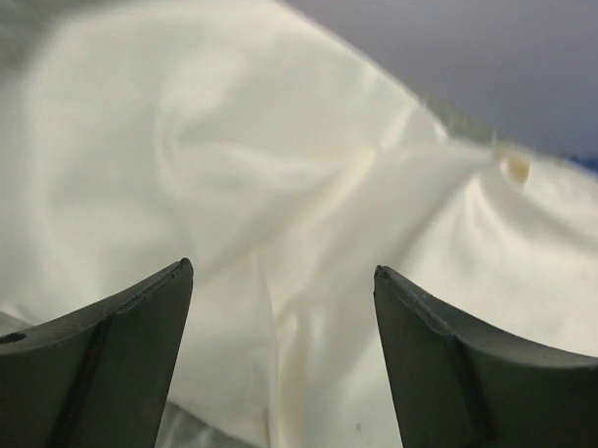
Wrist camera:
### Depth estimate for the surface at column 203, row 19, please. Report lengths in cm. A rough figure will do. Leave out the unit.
39

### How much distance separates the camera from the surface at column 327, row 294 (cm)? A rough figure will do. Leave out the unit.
40

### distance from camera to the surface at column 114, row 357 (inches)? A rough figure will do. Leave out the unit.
3

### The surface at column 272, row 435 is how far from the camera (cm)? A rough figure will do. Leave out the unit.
34

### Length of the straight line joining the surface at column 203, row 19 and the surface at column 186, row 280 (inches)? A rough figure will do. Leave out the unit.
14

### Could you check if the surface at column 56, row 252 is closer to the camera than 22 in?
yes

